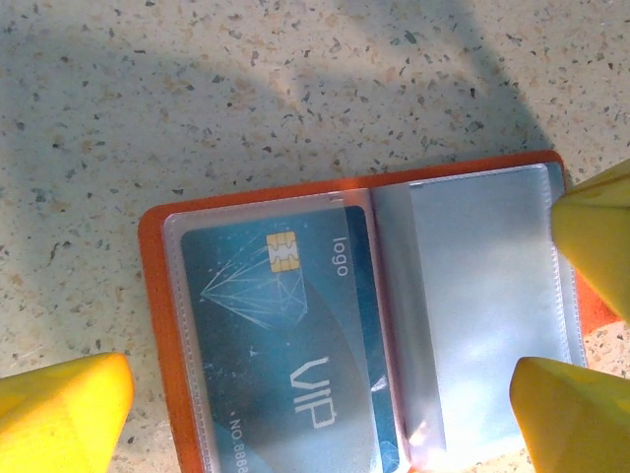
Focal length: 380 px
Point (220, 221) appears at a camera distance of 11 cm.
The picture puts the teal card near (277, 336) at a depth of 11 cm.
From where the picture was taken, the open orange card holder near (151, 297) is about 11 cm away.
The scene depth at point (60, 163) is 11 cm.
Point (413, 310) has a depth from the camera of 12 cm.
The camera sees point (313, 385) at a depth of 11 cm.
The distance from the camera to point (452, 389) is 12 cm.
